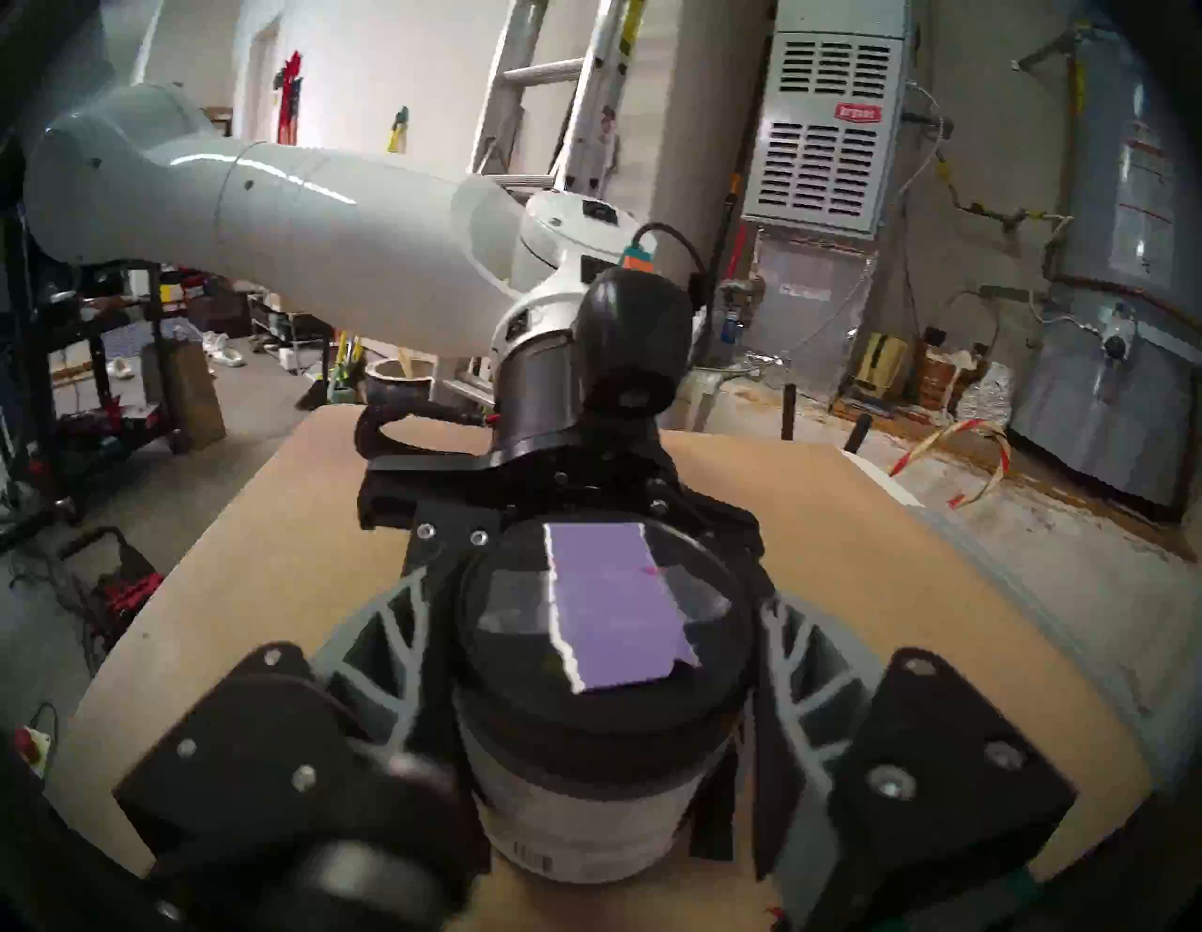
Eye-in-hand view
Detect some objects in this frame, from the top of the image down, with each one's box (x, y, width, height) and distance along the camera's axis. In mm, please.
aluminum ladder: [468, 0, 177, 198]; 1007 mm
white shoe: [202, 332, 43, 35]; 2772 mm
cardboard box: [140, 341, 86, 109]; 1650 mm

